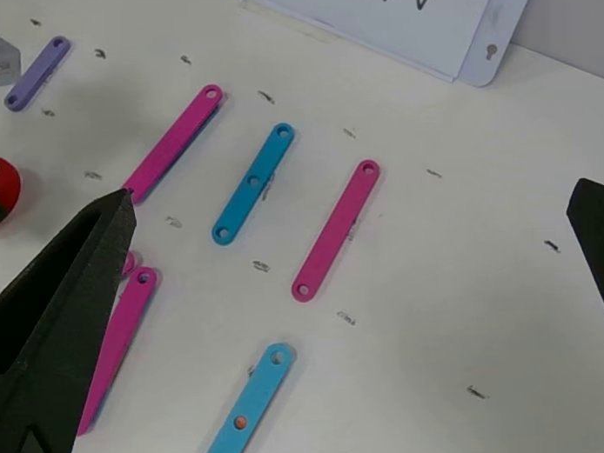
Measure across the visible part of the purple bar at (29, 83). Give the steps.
Actual span ≈ 8.8 cm
Edge pixels: (10, 109), (65, 37)
Span in pixels = √((65 − 10)² + (109 − 37)²) = 91 px
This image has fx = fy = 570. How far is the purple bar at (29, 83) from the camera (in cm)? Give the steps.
Depth = focal length × actual span / span in pixels = 570 × 8.8 / 91 = 55.1 cm
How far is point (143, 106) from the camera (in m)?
0.509
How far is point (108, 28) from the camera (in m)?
0.548
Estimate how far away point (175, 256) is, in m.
0.450
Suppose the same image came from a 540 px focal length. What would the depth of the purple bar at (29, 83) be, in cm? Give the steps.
Depth = focal length × actual span / span in pixels = 540 × 8.8 / 91 = 52.2 cm
